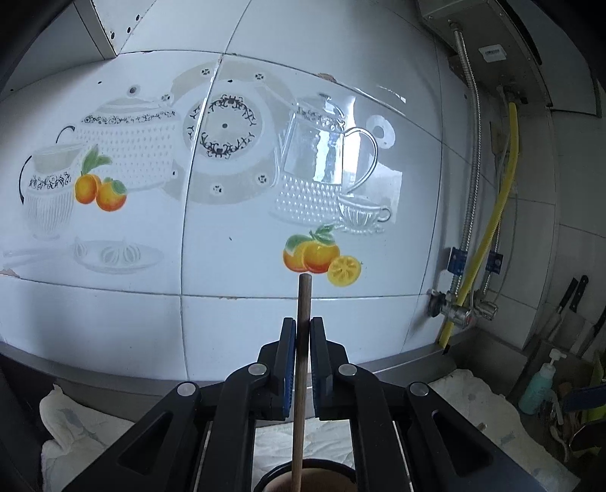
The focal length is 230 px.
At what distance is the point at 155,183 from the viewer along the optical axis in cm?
16.9

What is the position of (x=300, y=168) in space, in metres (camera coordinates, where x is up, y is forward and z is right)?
(0.094, 0.220, -0.003)

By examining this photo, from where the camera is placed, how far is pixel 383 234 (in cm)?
28.0

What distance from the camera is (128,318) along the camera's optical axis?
184mm

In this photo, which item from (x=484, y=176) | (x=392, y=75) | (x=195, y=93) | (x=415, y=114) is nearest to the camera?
(x=195, y=93)

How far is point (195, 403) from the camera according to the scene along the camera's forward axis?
0.200ft

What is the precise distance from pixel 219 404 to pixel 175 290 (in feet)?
0.559

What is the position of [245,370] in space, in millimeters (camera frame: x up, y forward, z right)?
(-40, 79, -22)

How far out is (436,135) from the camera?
0.928ft

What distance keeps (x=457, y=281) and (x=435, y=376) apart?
0.743 ft

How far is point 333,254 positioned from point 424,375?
327 mm

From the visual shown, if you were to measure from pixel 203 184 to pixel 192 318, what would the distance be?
0.431 ft

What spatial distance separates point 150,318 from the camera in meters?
0.194

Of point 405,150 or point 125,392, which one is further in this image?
point 405,150

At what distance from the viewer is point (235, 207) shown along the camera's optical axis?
0.672 feet

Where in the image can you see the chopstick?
[301,378]

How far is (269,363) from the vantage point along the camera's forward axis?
0.289ft

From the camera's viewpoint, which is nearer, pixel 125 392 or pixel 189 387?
pixel 189 387
